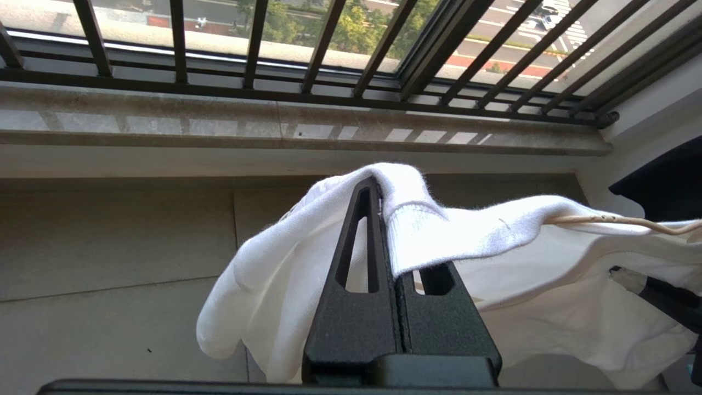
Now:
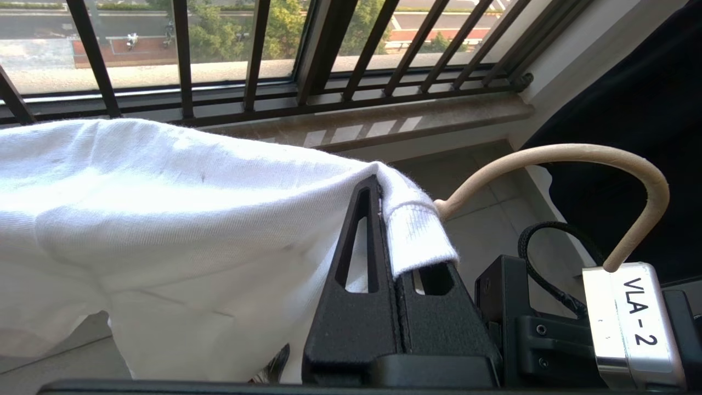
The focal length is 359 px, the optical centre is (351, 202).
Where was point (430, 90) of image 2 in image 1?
[519, 110]
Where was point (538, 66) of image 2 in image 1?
[628, 106]
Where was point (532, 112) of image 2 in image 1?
[610, 150]
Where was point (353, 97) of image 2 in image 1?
[449, 103]
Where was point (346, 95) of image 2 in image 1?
[444, 100]
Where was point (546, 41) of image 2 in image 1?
[641, 84]
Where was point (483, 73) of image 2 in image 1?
[571, 104]
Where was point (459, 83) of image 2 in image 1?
[548, 109]
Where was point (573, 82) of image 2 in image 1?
[661, 128]
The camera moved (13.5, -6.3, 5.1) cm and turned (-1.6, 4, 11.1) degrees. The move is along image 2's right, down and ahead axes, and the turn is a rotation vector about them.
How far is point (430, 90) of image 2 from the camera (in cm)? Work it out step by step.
Match in image 1: (519, 110)
Lens distortion: small
With the camera's turn undone = (519, 110) rotated by (1.6, -4, -11.1) degrees = (470, 74)
Shift in x = 470 - 430 = 40 px
Pixels from centre = 470 - 351 = 119 px
Depth = (focal length × move right - pixels from centre × move ahead) / shift = (359 × 13.5 - 119 × 5.1) / 40 = (4846.5 - 606.9) / 40 = 4239.6 / 40 = 106.0 cm
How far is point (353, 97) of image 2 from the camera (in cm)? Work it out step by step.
Match in image 1: (449, 103)
Lens distortion: small
With the camera's turn undone = (449, 103) rotated by (1.6, -4, -11.1) degrees = (402, 79)
Shift in x = 402 - 353 = 49 px
Pixels from centre = 402 - 351 = 51 px
Depth = (focal length × move right - pixels from centre × move ahead) / shift = (359 × 13.5 - 51 × 5.1) / 49 = (4846.5 - 260.1) / 49 = 4586.4 / 49 = 93.6 cm
